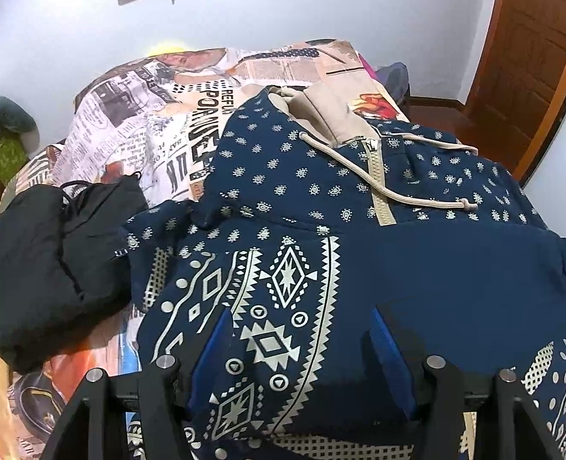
For this image, determine the depth of point (465,134). Use a full sentence. The distance from the camera to point (465,134) comes out to 139.4 cm.
Which is the more faraway one, point (423,390) or point (165,235)? Use a full sentence. Checking point (423,390) against point (165,235), the farther from the camera turns out to be point (165,235).
So how far away from us is point (457,197) in this picture? Use a full sentence. Along the camera's viewing axis, point (457,197) is 20.0 cm out.
Say which is nearer to the lens: point (432,213) or point (277,438). Use a full sentence. Of point (277,438) and point (432,213), the one nearer the lens is point (277,438).
